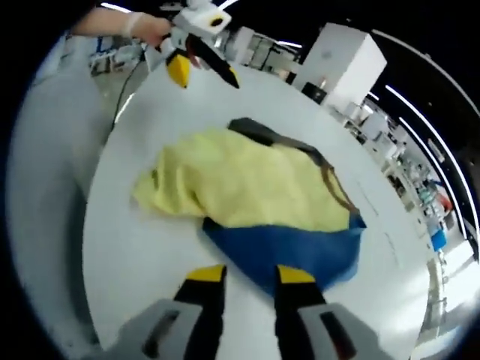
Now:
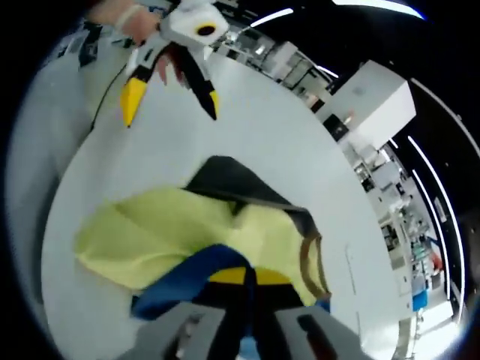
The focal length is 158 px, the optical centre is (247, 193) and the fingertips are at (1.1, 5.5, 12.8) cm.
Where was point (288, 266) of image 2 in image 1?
[318, 188]
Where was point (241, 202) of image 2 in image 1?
[268, 142]
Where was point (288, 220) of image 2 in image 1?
[304, 155]
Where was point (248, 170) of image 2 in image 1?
[264, 125]
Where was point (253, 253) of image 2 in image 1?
[289, 176]
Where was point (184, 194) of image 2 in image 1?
[228, 131]
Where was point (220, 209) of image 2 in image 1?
[256, 143]
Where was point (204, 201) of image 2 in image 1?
[243, 136]
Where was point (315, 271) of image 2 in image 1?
[339, 190]
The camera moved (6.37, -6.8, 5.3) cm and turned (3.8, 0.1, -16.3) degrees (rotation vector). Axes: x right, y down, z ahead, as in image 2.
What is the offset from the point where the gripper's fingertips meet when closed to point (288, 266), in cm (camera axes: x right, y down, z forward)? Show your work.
Match in image 1: (318, 188)
Lens distortion: too large to triangulate
Estimated depth ≈ 21.5 cm
Right of the camera ≈ 6.1 cm
Down from the camera ≈ 11.1 cm
From the fingertips = (right, down, depth) − fingertips = (6.1, 11.1, 21.5) − (1.1, 5.5, 12.8) = (5.0, 5.6, 8.7) cm
If I closed now, would that point be between the fingertips? no
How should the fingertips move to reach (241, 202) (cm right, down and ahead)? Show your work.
Match in image 1: (268, 142)
Lens distortion: small
With the camera's turn undone = (268, 142) rotated by (-3.8, -0.1, 16.3) degrees = (279, 161)
Disparity in y = 161 − 202 = -41 px
Pixels from centre = 161 − 193 = -32 px
Depth = (focal length × move down − pixels from centre × move ahead) ÷ disparity = (158 × (-6.8) − (-32) × 5.3) ÷ (-41) = (-1074.4 − (-169.6)) ÷ (-41) = -904.8 ÷ (-41) = 22.1 cm
Right of the camera = (x − centre x) × depth ÷ focal length = (241 − 247) × 22.1 ÷ 158 = -0.8 cm
Down from the camera = (y − centre y) × depth ÷ focal length = (202 − 193) × 22.1 ÷ 158 = 1.3 cm
From the fingertips = (right, down, depth) − fingertips = (-0.8, 1.3, 22.1) − (1.1, 5.5, 12.8) = (-1.9, -4.2, 9.3) cm
If I closed now, would that point be between the fingertips? no
